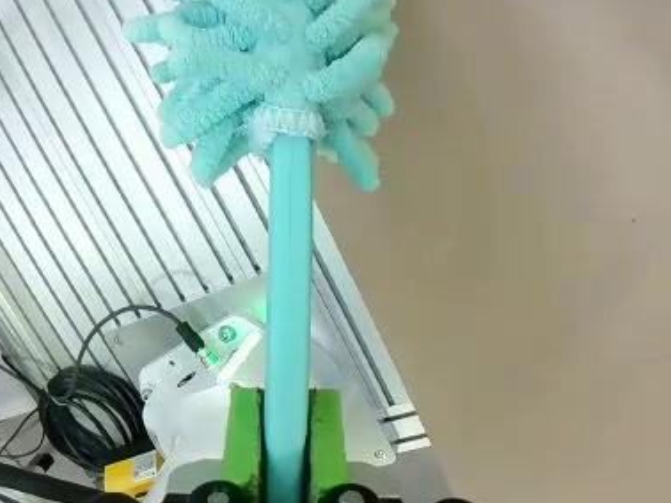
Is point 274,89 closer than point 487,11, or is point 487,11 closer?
point 274,89

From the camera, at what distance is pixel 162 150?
559mm

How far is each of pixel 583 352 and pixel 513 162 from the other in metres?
0.13

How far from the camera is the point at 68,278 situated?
0.66 m

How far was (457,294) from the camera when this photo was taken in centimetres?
40.2

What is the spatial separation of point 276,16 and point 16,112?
53.2 cm

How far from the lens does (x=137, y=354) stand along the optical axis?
2.269 ft

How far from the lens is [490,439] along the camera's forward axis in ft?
1.45

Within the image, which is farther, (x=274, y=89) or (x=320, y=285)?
(x=320, y=285)

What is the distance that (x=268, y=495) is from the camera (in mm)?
137

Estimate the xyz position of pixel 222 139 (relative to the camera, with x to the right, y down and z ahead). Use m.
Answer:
(-0.028, -0.028, 0.158)

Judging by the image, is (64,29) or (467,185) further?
(64,29)

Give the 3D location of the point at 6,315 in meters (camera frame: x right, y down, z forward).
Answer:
(-0.392, 0.079, 0.705)

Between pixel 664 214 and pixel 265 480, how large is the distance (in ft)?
0.97

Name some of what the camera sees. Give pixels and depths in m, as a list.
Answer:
- duster handle [281,329]: 0.145 m

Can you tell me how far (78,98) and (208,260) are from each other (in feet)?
0.65

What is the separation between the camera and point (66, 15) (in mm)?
518

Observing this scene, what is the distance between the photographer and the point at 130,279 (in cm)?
64.7
